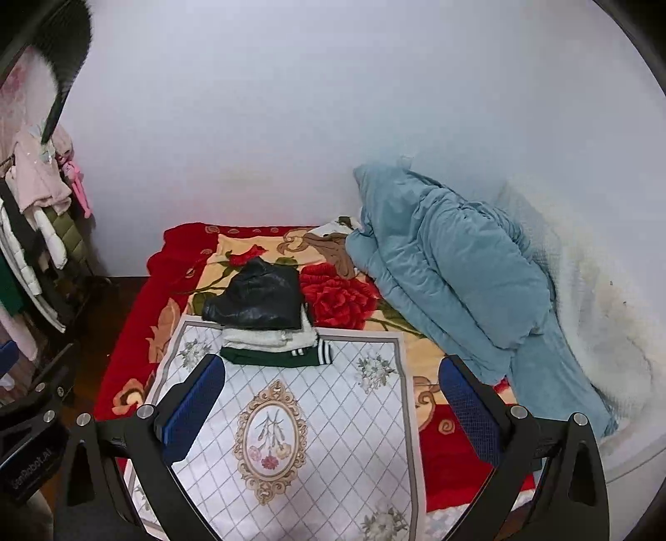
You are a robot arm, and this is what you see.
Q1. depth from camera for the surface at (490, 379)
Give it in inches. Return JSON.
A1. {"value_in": 35.3}

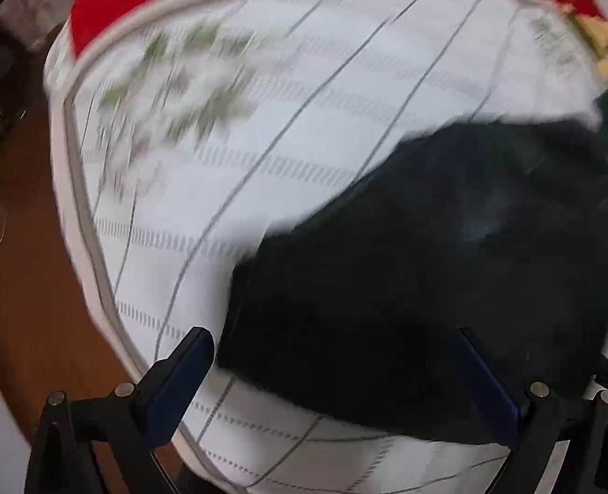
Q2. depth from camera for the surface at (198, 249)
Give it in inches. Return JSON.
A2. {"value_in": 6.6}

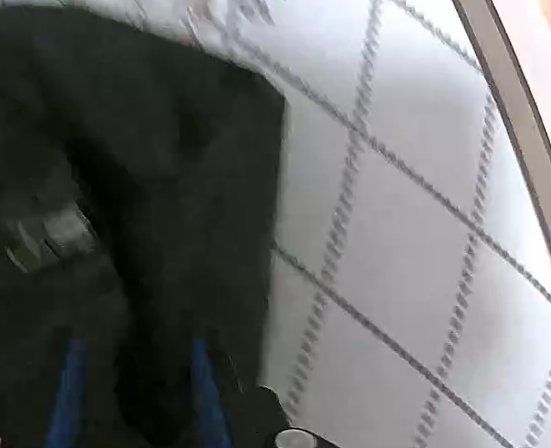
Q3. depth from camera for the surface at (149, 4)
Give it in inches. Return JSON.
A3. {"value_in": 9.5}

